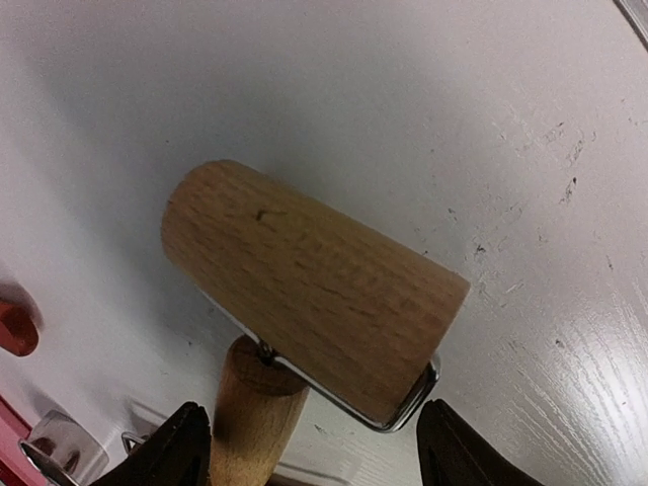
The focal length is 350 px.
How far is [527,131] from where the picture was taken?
75 millimetres

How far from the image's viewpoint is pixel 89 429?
16.9 centimetres

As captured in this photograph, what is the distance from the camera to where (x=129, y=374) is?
0.439ft

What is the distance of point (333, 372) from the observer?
56mm

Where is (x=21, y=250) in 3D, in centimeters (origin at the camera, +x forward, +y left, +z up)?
(12.1, 13.6, -0.3)

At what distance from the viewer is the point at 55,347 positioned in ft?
0.46

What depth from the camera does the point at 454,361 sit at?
0.10 m

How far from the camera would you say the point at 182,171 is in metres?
0.09

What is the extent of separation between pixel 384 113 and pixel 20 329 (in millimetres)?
176

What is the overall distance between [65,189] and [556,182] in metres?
0.16

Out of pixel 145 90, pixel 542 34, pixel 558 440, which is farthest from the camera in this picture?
pixel 558 440

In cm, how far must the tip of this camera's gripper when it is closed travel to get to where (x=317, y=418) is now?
3.3

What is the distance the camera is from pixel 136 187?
99mm

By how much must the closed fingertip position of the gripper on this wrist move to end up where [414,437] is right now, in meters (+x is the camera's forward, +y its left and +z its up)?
(0.026, -0.036, -0.025)

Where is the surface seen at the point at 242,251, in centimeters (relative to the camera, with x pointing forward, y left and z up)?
(6.1, 1.3, -0.1)

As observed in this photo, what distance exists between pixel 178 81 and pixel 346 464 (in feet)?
0.52

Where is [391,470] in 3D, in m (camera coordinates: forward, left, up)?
(0.130, -0.033, -0.100)

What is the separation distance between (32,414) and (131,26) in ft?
0.93

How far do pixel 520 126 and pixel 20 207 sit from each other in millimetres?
183

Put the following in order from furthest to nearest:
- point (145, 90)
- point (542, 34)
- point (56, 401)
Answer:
point (56, 401) > point (145, 90) > point (542, 34)

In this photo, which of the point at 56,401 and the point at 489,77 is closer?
the point at 489,77

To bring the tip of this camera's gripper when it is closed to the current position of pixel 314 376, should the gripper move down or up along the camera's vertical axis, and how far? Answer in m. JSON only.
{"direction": "up", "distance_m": 0.027}

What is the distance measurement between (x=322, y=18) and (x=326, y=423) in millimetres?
134

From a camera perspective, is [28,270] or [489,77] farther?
[28,270]

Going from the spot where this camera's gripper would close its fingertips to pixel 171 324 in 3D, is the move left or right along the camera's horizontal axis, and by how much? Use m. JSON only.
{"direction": "left", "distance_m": 0.055}

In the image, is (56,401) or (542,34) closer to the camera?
(542,34)

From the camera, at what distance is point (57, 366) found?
14.8 centimetres
